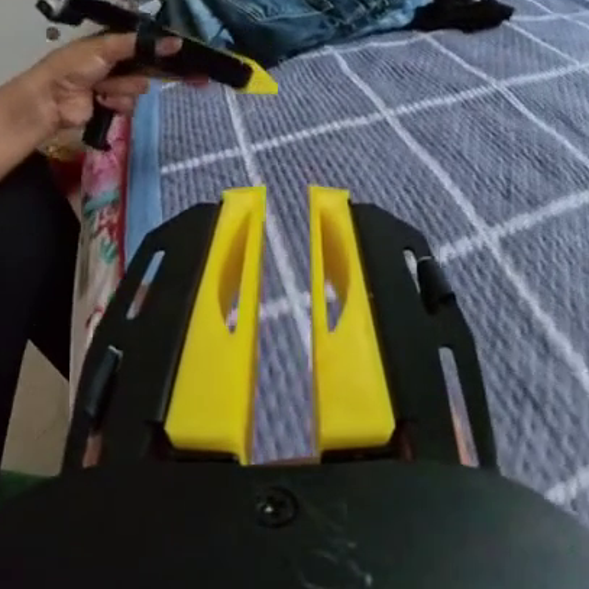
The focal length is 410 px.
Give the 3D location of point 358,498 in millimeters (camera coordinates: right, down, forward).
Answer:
(8, 29, 54)

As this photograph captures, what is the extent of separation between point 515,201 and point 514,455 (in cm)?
21.4

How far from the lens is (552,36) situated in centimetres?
47.6

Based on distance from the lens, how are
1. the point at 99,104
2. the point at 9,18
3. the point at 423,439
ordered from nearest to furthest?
1. the point at 423,439
2. the point at 99,104
3. the point at 9,18

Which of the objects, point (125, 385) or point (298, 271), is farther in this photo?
point (298, 271)

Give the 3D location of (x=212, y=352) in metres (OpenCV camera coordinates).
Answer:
(-0.016, 0.011, 0.078)

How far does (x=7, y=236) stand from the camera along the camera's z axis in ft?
1.082

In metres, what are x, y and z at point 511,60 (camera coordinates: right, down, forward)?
(0.303, -0.307, 0.444)

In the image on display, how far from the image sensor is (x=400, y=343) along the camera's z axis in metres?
0.078

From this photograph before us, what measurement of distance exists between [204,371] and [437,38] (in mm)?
631

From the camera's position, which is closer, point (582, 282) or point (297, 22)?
point (582, 282)

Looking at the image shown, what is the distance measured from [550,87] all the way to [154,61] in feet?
1.521

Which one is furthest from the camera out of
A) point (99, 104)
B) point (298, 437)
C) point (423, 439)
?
point (99, 104)

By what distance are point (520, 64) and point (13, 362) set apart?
70.4 centimetres

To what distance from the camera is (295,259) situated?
0.312 meters

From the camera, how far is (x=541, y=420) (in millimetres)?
225

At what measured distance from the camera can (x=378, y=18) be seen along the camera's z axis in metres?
0.512

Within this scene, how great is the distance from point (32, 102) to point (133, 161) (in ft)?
0.452

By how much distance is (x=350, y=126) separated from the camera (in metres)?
0.396

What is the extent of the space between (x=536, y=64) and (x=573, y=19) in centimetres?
26.9

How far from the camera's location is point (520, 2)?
575mm

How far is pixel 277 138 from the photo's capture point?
398 millimetres

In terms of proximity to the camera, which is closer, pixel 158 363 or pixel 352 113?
pixel 158 363
